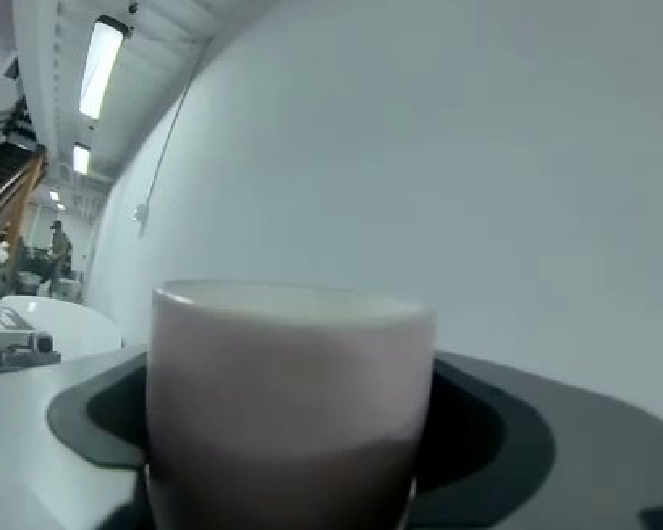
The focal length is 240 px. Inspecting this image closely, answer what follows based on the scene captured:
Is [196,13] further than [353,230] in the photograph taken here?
Yes

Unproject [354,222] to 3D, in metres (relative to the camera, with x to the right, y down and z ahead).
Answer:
(0.032, -0.056, 0.322)

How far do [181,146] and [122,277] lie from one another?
852 millimetres

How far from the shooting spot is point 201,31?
0.998 metres

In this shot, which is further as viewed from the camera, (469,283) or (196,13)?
(196,13)

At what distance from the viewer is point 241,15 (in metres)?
0.868

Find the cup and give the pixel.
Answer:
(290, 438)

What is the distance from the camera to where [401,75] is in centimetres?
30.6

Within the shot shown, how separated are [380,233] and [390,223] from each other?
1.6 centimetres

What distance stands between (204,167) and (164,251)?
33.1cm

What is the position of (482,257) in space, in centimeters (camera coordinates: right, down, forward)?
(14.9, -0.4, 23.1)

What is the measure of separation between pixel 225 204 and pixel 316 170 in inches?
10.54

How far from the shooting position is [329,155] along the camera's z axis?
365mm

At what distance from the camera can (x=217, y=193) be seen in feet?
1.835

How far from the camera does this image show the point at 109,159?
2.700 metres

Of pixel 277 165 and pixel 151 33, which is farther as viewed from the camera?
pixel 151 33

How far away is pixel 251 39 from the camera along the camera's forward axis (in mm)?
676

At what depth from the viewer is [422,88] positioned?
0.938 feet
